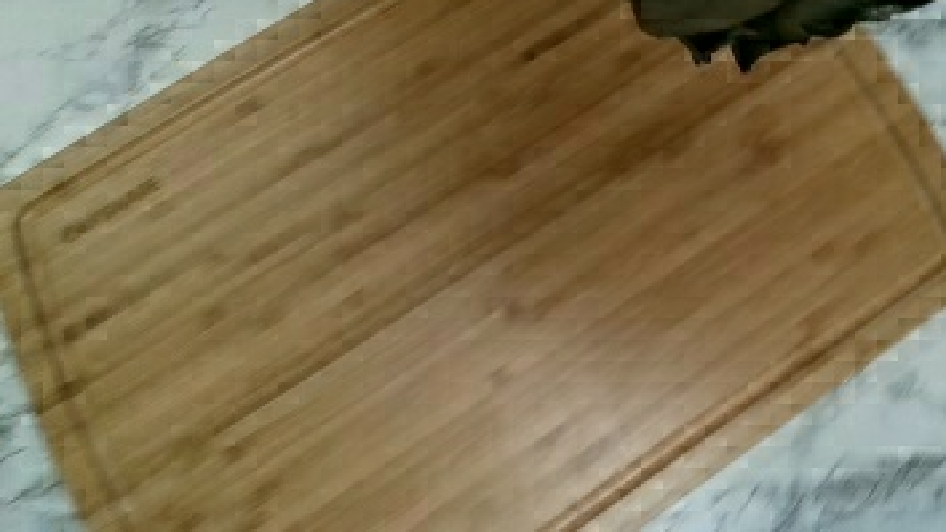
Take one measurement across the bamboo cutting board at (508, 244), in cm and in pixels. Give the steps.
Real size ≈ 42.0 cm
Edges: (77, 498), (856, 41)
Size in the image = √((856 − 77)² + (498 − 41)²) = 903 px
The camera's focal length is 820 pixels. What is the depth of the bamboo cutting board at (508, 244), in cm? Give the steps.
Distance = focal length × real size ÷ size in the image = 820 × 42.0 ÷ 903 = 38.1 cm
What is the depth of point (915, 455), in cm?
38.3
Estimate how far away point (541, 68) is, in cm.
40.9
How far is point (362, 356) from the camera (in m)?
0.38
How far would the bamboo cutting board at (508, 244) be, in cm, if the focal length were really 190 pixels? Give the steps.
Distance = focal length × real size ÷ size in the image = 190 × 42.0 ÷ 903 = 8.8 cm
